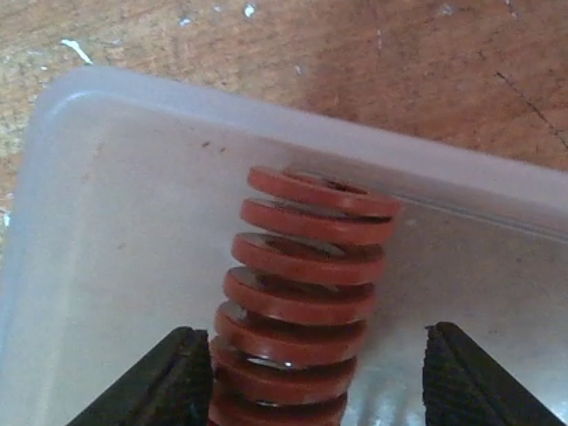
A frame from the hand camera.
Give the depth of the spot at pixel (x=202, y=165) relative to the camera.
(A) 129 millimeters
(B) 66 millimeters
(A) 129 millimeters
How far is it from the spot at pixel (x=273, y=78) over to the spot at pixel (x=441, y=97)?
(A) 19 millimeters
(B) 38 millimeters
(B) 38 millimeters
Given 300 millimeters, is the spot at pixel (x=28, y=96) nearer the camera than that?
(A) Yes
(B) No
(A) Yes
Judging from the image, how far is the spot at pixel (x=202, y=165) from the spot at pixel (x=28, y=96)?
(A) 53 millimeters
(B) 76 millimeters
(A) 53 millimeters
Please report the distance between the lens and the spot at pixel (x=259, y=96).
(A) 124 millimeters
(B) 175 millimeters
(A) 124 millimeters
